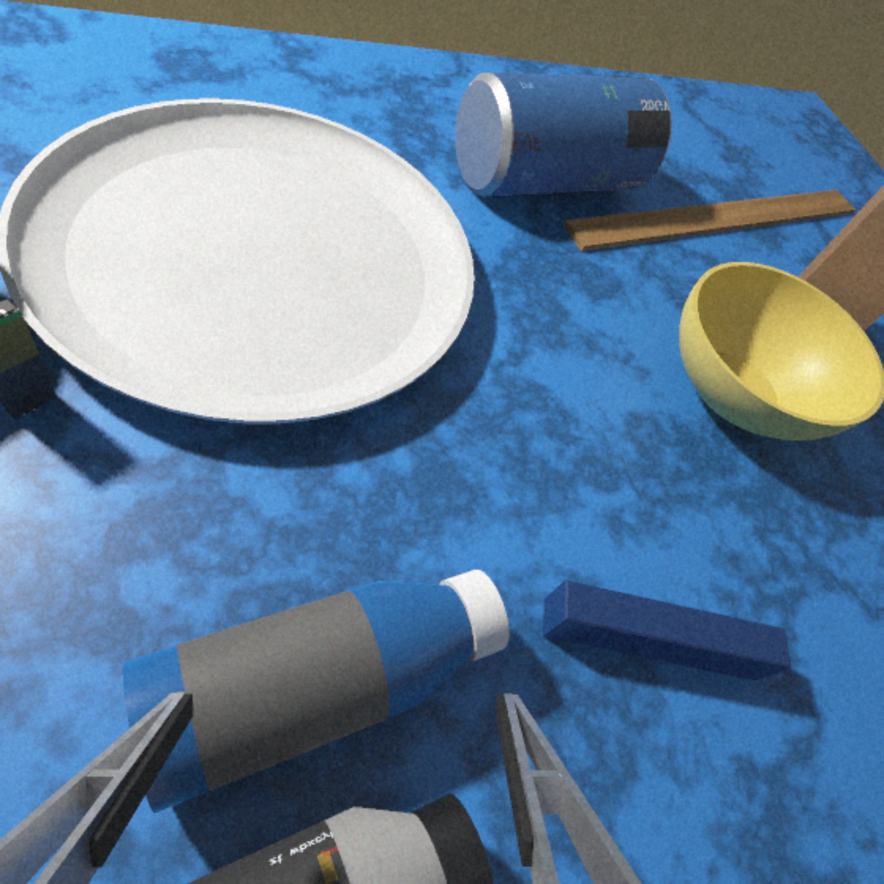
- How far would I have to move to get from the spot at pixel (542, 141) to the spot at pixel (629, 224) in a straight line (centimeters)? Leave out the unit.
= 9
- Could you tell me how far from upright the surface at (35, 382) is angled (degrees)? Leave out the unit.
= 0
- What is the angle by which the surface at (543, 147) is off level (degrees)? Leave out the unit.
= 66
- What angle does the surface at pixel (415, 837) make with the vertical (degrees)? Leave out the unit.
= 47
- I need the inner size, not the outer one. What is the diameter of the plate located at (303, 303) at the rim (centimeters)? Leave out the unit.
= 21
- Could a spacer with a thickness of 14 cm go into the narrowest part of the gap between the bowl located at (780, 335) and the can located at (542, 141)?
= Nope
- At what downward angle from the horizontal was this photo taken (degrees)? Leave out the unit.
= 55
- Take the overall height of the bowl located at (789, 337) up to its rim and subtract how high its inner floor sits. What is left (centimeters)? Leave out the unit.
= 4
